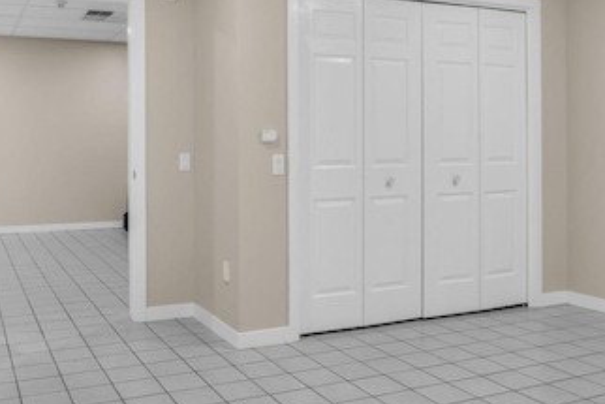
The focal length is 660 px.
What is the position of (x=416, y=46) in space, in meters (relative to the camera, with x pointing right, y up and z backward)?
(0.79, 1.11, -4.67)

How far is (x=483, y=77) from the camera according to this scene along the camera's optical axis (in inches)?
197

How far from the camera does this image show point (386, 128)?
460 cm

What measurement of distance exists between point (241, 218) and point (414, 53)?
1.73 m

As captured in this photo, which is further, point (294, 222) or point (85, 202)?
point (85, 202)

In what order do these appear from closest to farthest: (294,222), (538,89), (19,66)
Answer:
(294,222)
(538,89)
(19,66)

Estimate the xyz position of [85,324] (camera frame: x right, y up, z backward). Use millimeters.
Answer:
(-1522, -848, -4582)

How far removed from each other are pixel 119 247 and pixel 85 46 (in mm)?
3165

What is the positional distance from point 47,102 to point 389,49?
598 centimetres

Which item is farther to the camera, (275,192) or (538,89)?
(538,89)

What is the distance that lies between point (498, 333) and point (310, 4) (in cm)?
250

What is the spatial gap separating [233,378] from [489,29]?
3.17m

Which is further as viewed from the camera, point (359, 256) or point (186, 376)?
point (359, 256)

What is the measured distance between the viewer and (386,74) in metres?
4.56

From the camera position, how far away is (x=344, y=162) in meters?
4.46

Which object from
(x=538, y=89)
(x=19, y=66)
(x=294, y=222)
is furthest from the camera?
(x=19, y=66)

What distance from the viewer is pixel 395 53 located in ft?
15.0

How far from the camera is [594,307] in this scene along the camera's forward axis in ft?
17.3

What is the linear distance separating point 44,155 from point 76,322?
4.91 metres

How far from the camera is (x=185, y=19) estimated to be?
15.3 feet

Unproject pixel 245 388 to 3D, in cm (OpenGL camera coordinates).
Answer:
(-30, -95, -348)

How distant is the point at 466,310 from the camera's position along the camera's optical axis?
16.6 ft

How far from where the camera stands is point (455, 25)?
15.9 ft
